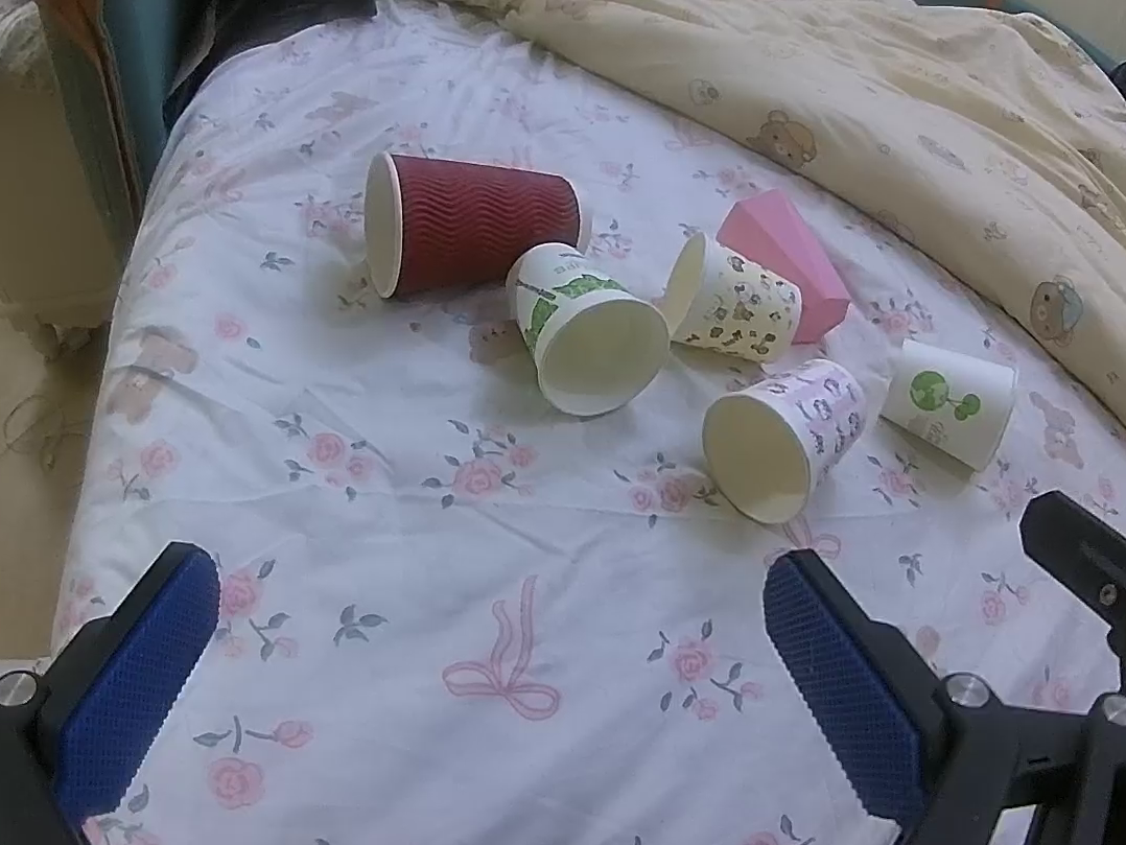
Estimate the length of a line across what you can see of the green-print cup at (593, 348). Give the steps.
True span ~ 9.1 cm
Opposite edges: (508, 285), (645, 386)
Span in pixels = sqrt((645 - 508)**2 + (386 - 285)**2) = 170 px
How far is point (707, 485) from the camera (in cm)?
31.7
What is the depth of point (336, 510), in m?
0.28
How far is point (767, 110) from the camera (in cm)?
51.0
